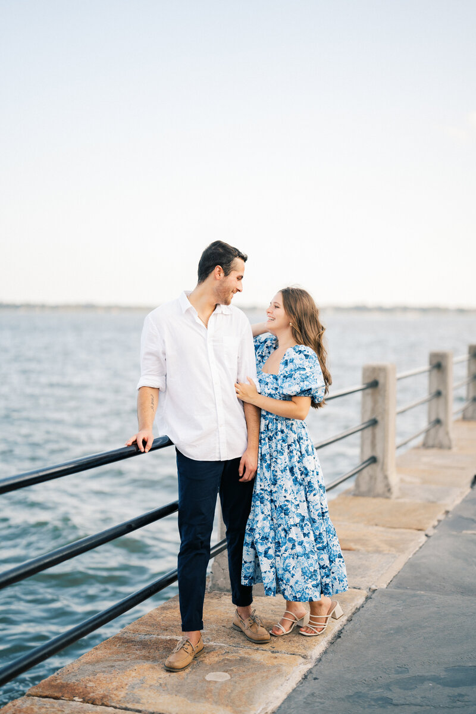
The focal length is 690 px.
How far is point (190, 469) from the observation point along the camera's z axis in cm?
299

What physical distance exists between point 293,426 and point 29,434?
73.7 feet

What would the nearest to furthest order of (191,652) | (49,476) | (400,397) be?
(49,476) → (191,652) → (400,397)

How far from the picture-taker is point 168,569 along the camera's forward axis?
9984 millimetres

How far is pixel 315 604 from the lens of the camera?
3.30 m

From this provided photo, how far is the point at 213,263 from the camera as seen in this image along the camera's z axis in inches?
119

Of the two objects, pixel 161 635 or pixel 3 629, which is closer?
pixel 161 635

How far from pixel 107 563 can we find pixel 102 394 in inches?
1042

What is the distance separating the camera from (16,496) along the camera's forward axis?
14781 millimetres

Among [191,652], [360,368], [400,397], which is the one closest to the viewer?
[191,652]

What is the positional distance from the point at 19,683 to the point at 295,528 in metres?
4.73

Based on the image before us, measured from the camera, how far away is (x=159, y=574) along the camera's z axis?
9.87 metres

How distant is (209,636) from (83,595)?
6.60m

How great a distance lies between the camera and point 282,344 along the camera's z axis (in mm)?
3414

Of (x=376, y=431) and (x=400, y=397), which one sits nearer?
(x=376, y=431)

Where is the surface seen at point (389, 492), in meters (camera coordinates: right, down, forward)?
(1.37, 1.23, 6.26)

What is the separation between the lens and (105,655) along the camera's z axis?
308 centimetres

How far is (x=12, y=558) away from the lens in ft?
35.0

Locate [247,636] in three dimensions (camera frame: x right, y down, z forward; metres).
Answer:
(0.05, 1.31, 3.24)

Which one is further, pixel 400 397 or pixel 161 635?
pixel 400 397

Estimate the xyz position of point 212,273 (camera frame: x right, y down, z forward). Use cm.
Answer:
(-11, -36, 303)

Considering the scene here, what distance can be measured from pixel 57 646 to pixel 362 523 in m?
3.33

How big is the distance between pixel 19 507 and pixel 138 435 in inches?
468
